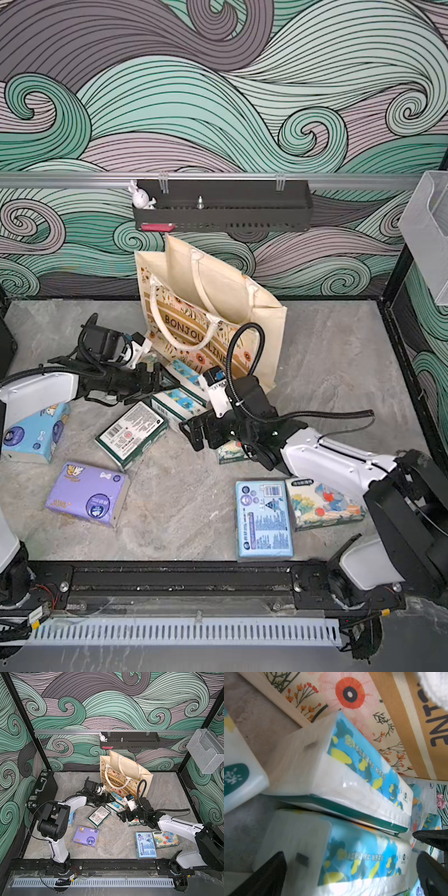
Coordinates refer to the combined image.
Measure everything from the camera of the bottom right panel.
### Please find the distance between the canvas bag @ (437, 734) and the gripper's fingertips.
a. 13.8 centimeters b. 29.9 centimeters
a.

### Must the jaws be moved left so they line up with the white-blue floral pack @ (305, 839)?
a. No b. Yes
b.

